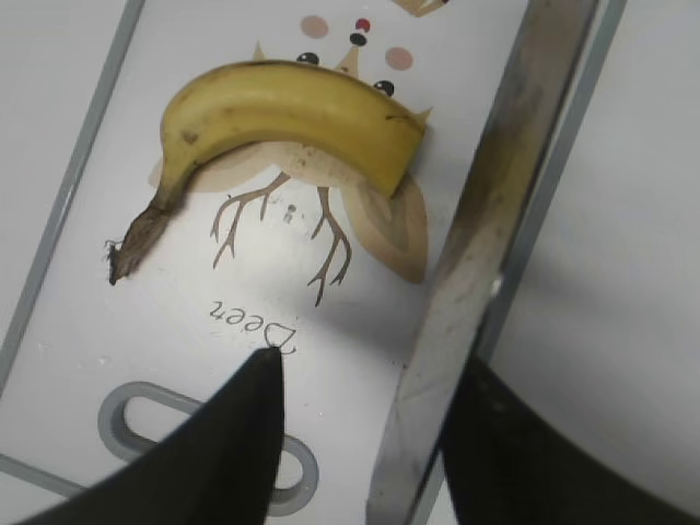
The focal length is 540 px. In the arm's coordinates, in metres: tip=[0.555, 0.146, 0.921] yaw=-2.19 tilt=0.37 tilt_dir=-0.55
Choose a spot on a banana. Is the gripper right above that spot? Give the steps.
Banana: pixel (244, 103)
Where the gripper would land: (365, 315)
Gap right in the image ≈ -0.052 m
Gap up in the image ≈ 0.094 m
Image right, in the arm's axes = (cos(yaw), sin(yaw)) = (cos(-2.19), sin(-2.19)) = (-0.580, -0.814)
Image up, in the arm's axes = (-sin(yaw), cos(yaw)) = (0.814, -0.580)
Move = gap right × image right + gap up × image up = -0.052 × (-0.580, -0.814) + 0.094 × (0.814, -0.580) = (0.107, -0.012) m
Target = tip + move = (0.555, 0.146) + (0.107, -0.012) = (0.662, 0.134) m
Length of the move = √(0.107² + (-0.012)²) = 0.108 m
Lined up (within 0.02 m)? 0.108 ≥ 0.02, so no
